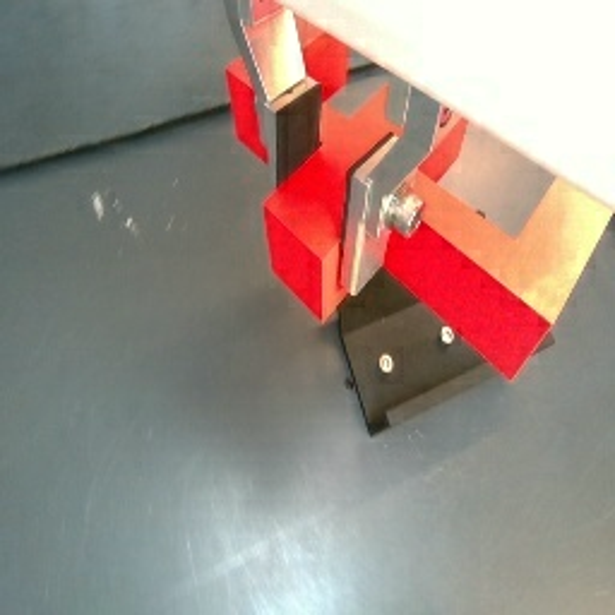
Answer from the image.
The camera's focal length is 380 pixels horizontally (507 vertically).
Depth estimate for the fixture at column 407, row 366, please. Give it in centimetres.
27.6cm.
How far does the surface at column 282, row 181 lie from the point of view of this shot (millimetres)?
155mm.
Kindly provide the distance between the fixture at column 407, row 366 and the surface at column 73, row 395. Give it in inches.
9.3in.
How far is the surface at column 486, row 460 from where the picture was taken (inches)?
10.6in.
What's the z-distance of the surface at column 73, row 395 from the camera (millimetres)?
256mm.
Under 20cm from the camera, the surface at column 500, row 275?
Yes.
